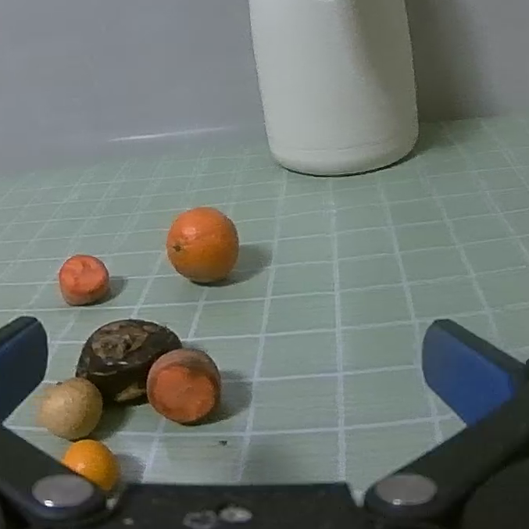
[INFO] the small orange fruit seen at <201, 242> width: 4.1 cm
[INFO] the white jug or the beige round fruit seen at <70, 408> nearer camera: the beige round fruit
